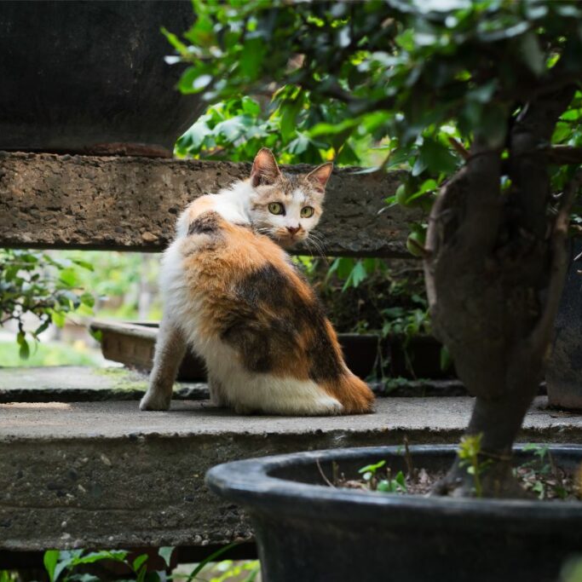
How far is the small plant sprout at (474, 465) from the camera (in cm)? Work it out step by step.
Opposite edges: (465, 434), (479, 496)
Real span ≈ 9.5 cm
Apparent span = sqrt((479 - 465)^2 + (496 - 434)^2) = 64 px
Focal length ≈ 950 px
Distance from the camera = focal length * real span / apparent span = 950 * 9.5 / 64 = 141.0 cm
